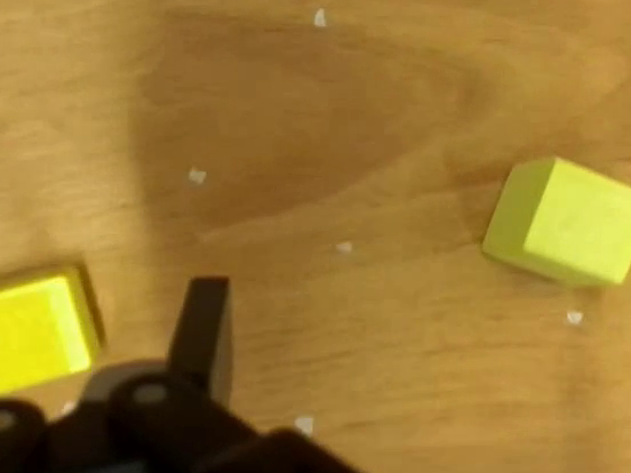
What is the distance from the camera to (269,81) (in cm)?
24.9

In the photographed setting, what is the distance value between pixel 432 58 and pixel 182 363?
0.160 metres

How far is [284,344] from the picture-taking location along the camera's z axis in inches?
10.29

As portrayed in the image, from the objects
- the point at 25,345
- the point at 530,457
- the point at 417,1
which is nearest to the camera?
the point at 25,345

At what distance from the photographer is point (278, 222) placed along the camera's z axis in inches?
10.06

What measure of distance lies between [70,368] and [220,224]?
2.35 inches

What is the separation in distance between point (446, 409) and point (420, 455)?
0.057 feet

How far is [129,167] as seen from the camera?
9.70 inches

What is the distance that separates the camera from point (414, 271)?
26.4 cm

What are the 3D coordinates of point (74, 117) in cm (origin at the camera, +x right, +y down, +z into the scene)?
(-6.9, -3.4, 24.2)

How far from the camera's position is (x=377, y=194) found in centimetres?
25.9

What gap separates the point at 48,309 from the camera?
0.755ft

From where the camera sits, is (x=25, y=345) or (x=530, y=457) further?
(x=530, y=457)

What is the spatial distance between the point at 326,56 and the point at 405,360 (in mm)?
99

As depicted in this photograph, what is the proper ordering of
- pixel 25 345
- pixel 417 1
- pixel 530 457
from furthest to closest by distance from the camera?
1. pixel 530 457
2. pixel 417 1
3. pixel 25 345

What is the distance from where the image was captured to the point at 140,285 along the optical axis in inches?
9.92

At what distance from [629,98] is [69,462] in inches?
8.57

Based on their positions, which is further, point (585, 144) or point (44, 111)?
point (585, 144)

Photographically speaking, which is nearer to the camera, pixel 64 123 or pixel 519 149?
pixel 64 123

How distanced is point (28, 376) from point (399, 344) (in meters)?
0.112

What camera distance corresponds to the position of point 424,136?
25.8 centimetres

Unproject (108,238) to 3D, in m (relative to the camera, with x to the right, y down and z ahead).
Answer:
(-0.062, 0.001, 0.249)

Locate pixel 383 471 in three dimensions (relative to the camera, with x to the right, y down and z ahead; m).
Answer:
(0.022, 0.077, 0.273)
